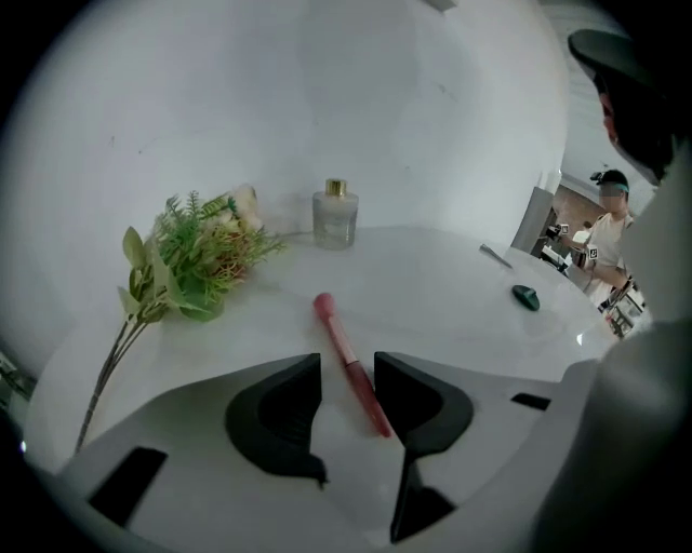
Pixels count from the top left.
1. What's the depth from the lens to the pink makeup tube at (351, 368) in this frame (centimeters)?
10.3 cm
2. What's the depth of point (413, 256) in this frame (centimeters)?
24.3 cm
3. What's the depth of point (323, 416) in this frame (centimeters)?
7.9 cm
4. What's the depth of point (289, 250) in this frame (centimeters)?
22.8 cm
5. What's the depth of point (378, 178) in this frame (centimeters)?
26.7 cm
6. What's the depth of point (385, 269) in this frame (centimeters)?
20.8 cm
